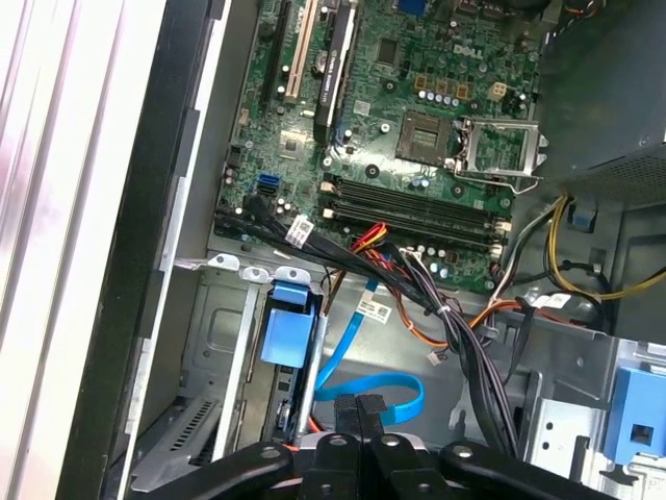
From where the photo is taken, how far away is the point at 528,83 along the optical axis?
0.359 metres

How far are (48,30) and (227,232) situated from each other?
0.237m

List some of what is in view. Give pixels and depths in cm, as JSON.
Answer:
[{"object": "caddy", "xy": [286, 338], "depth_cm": 20.3}]

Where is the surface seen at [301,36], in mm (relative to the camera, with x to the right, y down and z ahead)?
(-24, -178, 337)

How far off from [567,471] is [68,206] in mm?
404

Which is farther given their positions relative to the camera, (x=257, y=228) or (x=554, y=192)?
(x=554, y=192)

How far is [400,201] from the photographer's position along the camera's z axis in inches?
13.51

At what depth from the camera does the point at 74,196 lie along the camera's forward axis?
35.2 centimetres

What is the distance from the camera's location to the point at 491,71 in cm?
35.6

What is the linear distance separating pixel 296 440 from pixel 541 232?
0.280 meters

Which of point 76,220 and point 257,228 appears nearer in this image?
point 257,228

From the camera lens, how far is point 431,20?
35.5cm

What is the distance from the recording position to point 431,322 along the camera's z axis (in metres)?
0.361

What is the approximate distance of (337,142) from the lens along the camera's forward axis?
34.1 centimetres

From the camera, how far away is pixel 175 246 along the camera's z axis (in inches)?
7.52

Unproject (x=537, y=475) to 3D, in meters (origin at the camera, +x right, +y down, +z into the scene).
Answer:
(0.052, 0.055, 0.102)

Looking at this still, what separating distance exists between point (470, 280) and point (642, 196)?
0.140m

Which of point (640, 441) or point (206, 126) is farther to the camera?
point (206, 126)
